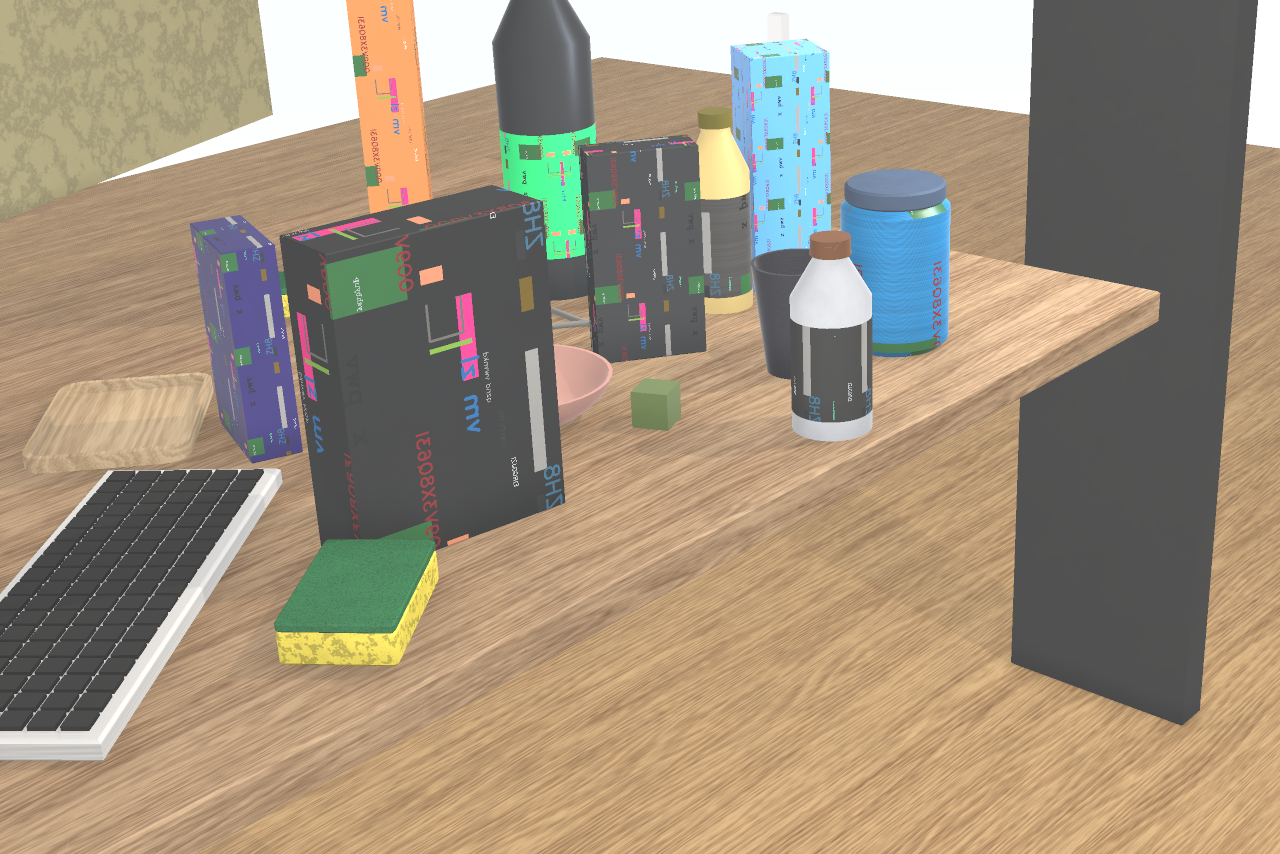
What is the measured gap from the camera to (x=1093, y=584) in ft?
8.698

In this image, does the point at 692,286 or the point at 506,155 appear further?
the point at 506,155

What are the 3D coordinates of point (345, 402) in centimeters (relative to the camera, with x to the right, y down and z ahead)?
(-18.2, -1.5, 109.6)

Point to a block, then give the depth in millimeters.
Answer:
[655,404], 1334 millimeters

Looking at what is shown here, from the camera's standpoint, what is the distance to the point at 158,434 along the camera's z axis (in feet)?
4.519

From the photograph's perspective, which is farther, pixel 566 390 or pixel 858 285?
pixel 566 390

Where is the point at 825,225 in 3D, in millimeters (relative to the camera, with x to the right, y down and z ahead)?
(169, -183, 1612)

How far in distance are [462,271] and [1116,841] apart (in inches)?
63.09

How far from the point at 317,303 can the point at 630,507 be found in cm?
26.7

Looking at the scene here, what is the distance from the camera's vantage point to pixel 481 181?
2.054 m

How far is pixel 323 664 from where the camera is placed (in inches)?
40.87

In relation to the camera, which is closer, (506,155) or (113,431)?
(113,431)

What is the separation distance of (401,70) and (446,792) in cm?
133.1

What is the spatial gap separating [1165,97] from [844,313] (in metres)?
1.237

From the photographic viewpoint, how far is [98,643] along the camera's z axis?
104.3 centimetres

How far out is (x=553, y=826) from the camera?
97.41 inches

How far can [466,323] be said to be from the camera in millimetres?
1136

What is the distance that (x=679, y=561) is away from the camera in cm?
116.2
